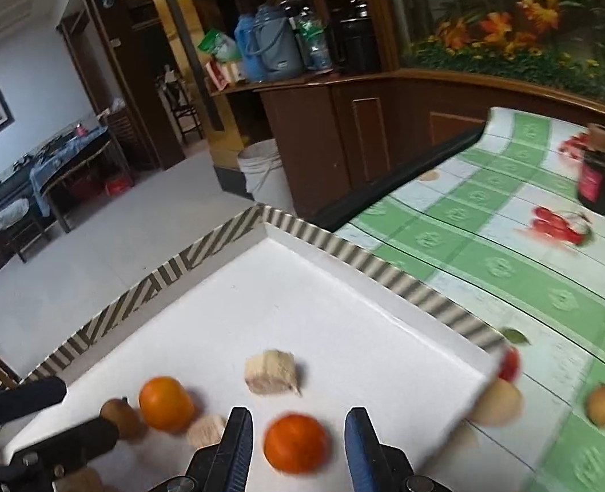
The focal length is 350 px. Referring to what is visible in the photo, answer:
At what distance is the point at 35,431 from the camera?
195 millimetres

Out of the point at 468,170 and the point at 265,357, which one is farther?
the point at 468,170

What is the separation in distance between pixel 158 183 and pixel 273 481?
11.106 ft

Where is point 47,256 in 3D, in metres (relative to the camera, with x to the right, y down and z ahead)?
(-2.394, -0.054, 2.731)

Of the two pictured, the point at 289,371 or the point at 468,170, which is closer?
the point at 289,371

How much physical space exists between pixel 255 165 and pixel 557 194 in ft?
5.38

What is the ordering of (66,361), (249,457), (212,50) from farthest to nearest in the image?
(212,50), (66,361), (249,457)

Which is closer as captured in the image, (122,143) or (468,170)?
(468,170)

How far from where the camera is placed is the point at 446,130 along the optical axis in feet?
3.90

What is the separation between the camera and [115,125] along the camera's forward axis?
3422mm

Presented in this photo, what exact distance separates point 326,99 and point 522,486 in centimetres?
136.6

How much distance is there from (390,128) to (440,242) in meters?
1.18

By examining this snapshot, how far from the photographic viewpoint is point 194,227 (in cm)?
214.7

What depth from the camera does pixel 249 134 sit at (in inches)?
78.94

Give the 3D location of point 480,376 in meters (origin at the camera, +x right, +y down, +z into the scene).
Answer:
(0.105, 0.070, 0.176)

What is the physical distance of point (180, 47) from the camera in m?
1.84

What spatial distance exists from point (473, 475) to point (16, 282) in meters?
3.71

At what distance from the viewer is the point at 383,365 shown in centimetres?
19.8

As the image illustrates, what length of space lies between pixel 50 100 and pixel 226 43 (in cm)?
359.8

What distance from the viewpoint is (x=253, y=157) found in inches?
75.92

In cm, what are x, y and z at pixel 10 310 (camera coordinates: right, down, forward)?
(-241.9, 36.6, 216.5)

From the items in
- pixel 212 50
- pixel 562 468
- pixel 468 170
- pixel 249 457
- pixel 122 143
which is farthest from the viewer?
pixel 122 143

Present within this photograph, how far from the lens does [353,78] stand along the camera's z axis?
1.23 metres
